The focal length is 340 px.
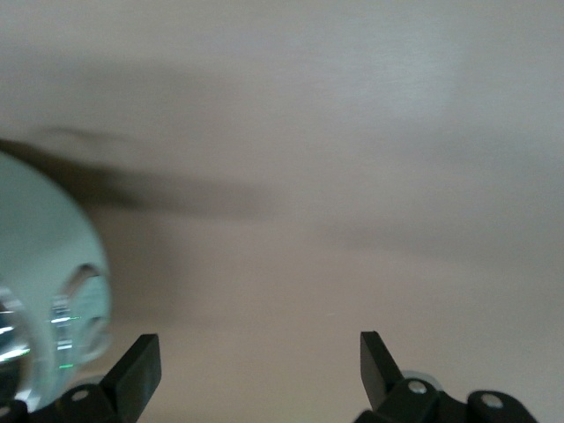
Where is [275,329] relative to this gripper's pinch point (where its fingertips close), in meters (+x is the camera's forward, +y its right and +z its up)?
(0.248, 0.000, -0.081)

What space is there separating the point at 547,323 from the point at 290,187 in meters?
0.402

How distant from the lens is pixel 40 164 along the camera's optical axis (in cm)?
31.3

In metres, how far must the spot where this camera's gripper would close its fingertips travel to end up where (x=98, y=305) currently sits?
0.208

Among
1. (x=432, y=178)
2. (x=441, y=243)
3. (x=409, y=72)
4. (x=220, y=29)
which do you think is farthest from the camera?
(x=441, y=243)

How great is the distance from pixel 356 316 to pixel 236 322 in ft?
0.476

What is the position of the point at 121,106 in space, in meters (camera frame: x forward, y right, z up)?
(0.301, -0.145, 0.095)

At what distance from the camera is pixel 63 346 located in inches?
10.07

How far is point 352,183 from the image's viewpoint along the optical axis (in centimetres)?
35.0

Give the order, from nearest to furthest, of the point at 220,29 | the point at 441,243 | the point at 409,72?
the point at 220,29
the point at 409,72
the point at 441,243

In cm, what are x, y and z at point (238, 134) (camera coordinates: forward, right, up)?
(32.1, -4.3, 7.4)

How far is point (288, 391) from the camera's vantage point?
0.453 meters

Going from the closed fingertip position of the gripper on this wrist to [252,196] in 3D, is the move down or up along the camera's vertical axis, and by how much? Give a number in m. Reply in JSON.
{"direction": "up", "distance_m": 0.076}

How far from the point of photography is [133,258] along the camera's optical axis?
1.175ft

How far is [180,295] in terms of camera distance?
1.250ft

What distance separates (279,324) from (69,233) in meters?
0.246

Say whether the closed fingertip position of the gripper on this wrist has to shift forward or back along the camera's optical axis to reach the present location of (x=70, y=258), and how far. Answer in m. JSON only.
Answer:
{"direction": "forward", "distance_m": 0.107}

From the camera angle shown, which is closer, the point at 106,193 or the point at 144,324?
the point at 106,193

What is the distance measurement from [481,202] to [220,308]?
315mm

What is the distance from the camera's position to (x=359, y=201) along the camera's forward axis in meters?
0.358

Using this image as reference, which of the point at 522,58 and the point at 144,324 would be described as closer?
the point at 522,58

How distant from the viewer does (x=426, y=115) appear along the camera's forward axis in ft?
1.084

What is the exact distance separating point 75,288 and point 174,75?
195 millimetres

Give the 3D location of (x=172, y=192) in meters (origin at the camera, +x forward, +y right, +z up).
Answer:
(0.336, -0.110, 0.020)

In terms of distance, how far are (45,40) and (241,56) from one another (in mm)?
160

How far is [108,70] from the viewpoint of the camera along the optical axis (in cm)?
29.0

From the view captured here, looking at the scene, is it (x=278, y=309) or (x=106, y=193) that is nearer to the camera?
(x=106, y=193)
